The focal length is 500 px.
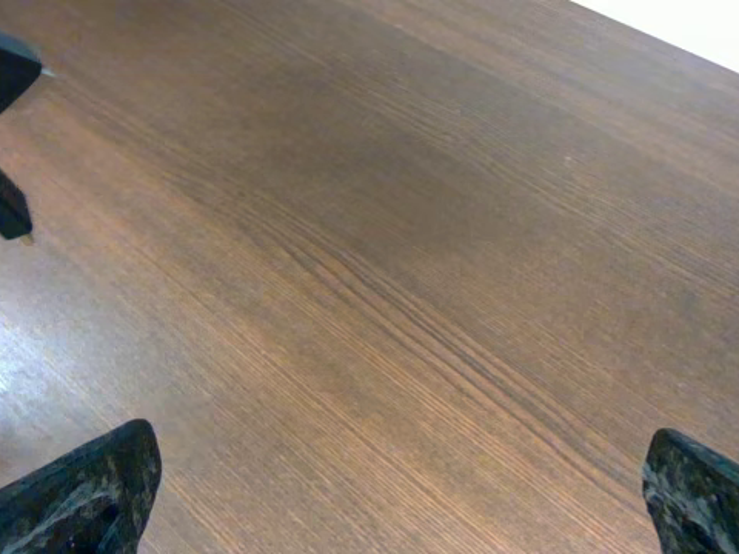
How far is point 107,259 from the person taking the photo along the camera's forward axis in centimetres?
42.3

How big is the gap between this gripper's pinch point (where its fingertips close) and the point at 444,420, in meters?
0.260

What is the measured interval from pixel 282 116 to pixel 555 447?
0.369m

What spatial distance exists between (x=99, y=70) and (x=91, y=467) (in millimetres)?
555

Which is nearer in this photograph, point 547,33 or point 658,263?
point 658,263

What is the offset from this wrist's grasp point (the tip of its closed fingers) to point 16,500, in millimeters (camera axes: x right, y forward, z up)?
(-53, -26, 5)

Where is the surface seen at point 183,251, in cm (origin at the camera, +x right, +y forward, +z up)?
(-15.0, 42.0, 2.1)

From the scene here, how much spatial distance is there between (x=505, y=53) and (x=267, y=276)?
327 mm

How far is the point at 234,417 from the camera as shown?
1.170ft

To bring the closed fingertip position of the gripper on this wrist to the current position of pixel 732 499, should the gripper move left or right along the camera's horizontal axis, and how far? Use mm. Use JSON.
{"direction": "right", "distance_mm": 44}

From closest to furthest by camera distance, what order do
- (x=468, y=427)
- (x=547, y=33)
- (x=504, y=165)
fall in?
(x=468, y=427)
(x=504, y=165)
(x=547, y=33)

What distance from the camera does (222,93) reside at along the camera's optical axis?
0.497 m

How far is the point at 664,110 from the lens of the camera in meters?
0.446

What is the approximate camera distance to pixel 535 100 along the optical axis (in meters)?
0.463

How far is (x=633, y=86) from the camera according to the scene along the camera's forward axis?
0.462 metres

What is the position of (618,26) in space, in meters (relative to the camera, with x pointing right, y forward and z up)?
(0.259, 0.498, 0.261)

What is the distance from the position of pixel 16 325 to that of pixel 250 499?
0.764 feet

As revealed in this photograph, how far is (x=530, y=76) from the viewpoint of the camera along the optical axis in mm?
478

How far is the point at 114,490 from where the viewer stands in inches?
3.25

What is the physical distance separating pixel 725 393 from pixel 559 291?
134mm

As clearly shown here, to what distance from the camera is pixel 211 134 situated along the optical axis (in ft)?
1.555

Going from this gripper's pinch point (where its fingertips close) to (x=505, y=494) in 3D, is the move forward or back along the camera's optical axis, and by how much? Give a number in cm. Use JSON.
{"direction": "forward", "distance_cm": 22.4}

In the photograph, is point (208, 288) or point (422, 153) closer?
point (208, 288)

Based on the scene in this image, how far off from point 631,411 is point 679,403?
0.114 feet

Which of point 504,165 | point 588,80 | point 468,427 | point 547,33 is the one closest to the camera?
point 468,427

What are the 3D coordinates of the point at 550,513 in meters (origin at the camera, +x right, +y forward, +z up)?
(0.116, 0.311, -0.151)

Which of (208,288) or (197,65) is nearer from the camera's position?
(208,288)
